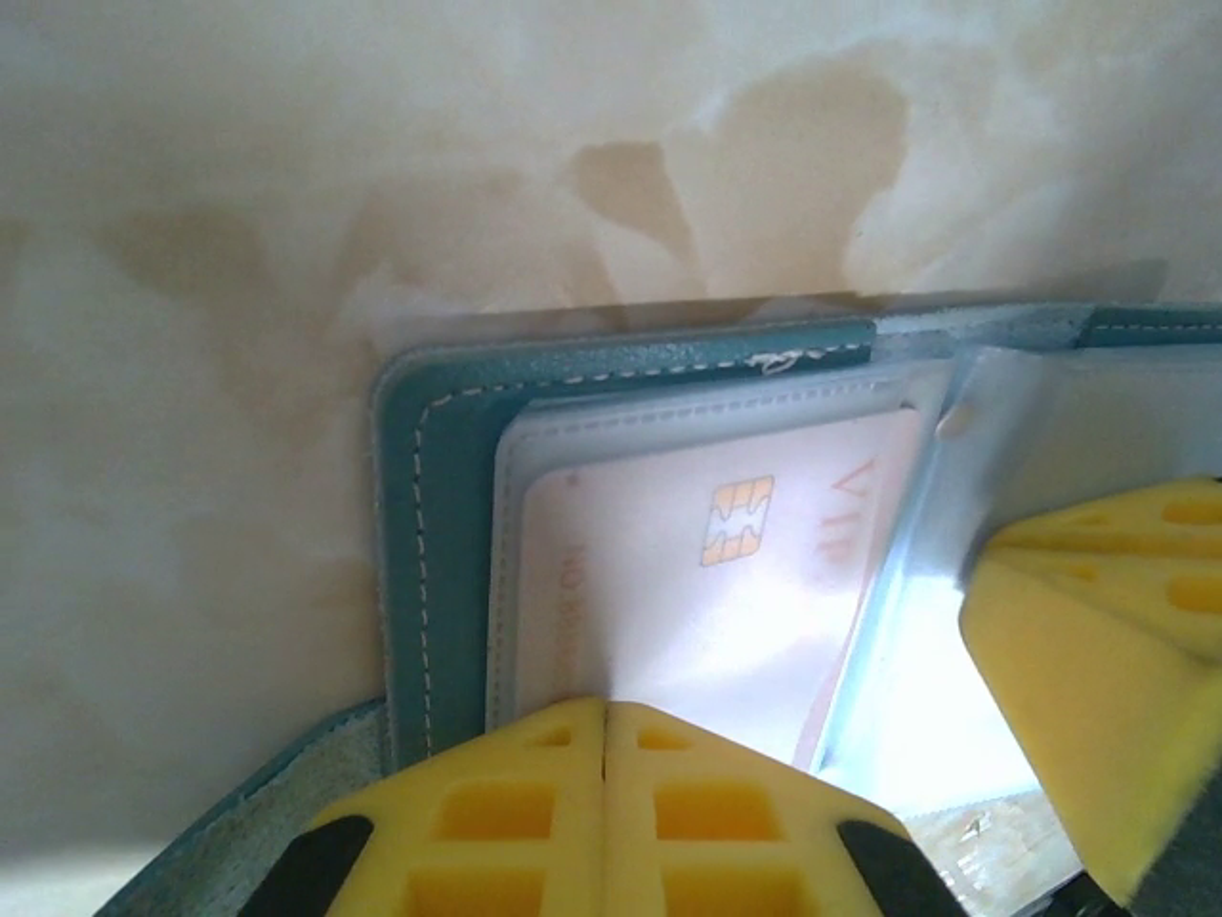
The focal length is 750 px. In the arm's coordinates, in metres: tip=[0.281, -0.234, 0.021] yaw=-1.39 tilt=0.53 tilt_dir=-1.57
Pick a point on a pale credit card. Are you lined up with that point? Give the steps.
Pale credit card: at (694, 581)
Spot straight below the gripper: (572, 692)
Offset right in the picture ≈ 0.013 m
Offset up in the picture ≈ 0.020 m
Picture right, in the arm's axes = (cos(yaw), sin(yaw)) = (cos(-1.39), sin(-1.39)) = (0.180, -0.984)
Picture up, in the arm's axes = (-sin(yaw), cos(yaw)) = (0.984, 0.180)
Move = offset right * picture right + offset up * picture up = 0.013 * (0.180, -0.984) + 0.020 * (0.984, 0.180) = (0.022, -0.009) m
Target = tip + move = (0.281, -0.234) + (0.022, -0.009) = (0.303, -0.243) m
Distance to move = sqrt(0.022^2 + (-0.009)^2) = 0.024 m
Lined up (within 0.02 m)? 0.024 >= 0.02, so no
